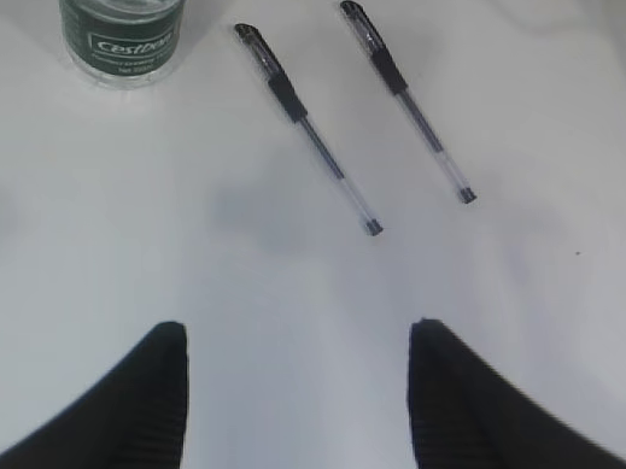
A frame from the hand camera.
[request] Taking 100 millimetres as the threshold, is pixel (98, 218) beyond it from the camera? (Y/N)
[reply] Y.
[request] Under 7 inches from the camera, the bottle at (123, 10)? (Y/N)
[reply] N.
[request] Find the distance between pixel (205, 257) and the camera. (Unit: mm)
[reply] About 324 millimetres.
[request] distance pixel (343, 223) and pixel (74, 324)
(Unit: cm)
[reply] About 15.7 centimetres.
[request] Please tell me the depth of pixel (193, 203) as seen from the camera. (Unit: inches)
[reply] About 12.9 inches.
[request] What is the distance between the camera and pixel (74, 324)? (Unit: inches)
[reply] About 11.7 inches.
